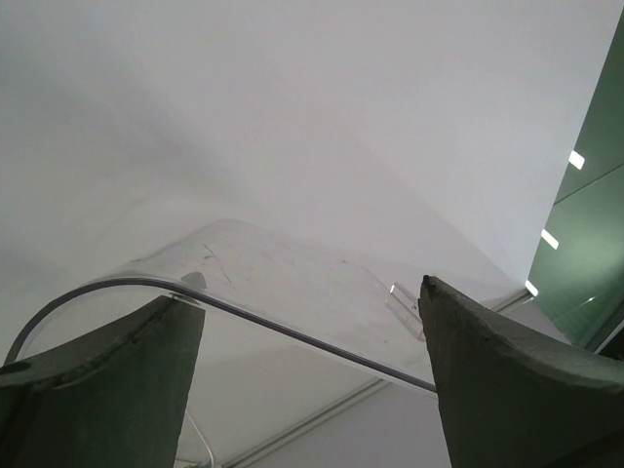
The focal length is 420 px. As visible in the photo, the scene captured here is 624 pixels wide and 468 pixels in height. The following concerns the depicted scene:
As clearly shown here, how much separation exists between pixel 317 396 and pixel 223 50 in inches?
34.82

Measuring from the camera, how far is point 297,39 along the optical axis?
34.6cm

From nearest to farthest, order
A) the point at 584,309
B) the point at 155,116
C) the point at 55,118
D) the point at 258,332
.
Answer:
the point at 55,118 < the point at 155,116 < the point at 258,332 < the point at 584,309

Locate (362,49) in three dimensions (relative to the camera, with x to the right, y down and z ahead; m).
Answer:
(0.045, -0.168, 0.379)

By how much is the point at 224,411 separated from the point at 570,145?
2.632 ft

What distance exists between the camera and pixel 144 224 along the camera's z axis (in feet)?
1.35

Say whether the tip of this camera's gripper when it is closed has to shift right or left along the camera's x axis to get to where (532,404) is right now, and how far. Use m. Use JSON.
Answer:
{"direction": "right", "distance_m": 0.037}

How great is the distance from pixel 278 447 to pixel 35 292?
88.5 centimetres

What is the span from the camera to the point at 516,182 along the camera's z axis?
68.6 cm

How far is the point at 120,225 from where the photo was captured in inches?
15.78

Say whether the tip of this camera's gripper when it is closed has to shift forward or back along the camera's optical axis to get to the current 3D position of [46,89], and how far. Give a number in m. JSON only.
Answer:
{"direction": "forward", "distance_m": 0.141}

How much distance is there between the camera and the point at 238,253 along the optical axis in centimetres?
49.7

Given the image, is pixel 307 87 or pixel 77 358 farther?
pixel 307 87

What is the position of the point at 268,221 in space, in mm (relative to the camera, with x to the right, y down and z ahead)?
(-50, -14, 485)

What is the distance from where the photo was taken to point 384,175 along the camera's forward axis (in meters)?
0.52

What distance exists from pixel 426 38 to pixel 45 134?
1.125ft

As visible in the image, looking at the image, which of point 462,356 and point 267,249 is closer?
point 462,356

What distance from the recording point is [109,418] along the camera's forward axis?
0.08 meters

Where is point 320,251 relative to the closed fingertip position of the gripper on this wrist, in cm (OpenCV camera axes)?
(1.1, 0.5, 42.4)

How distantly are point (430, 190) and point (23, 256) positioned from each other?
0.48 metres

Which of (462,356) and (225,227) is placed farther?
(225,227)

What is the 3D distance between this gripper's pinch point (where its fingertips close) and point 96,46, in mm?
249

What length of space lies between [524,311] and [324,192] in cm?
90.7

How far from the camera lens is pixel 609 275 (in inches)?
65.60

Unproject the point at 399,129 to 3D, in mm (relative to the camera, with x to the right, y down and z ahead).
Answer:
(98, -118, 473)

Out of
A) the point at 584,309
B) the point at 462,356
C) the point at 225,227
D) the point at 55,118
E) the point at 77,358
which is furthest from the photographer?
the point at 584,309

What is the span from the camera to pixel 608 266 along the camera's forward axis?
5.121 feet
